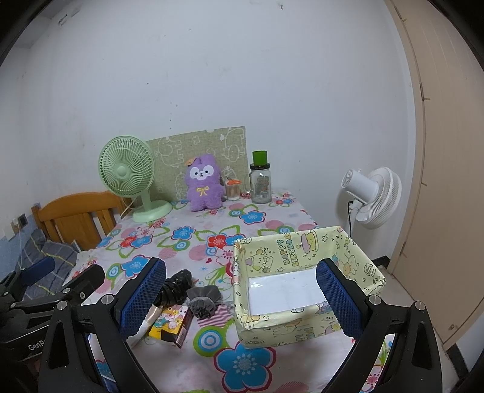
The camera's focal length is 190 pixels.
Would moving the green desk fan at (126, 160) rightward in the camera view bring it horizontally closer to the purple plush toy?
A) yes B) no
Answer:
A) yes
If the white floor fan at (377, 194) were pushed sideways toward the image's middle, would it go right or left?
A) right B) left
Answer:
B) left
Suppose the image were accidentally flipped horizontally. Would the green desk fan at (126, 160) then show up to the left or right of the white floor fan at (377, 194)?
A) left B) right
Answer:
B) right
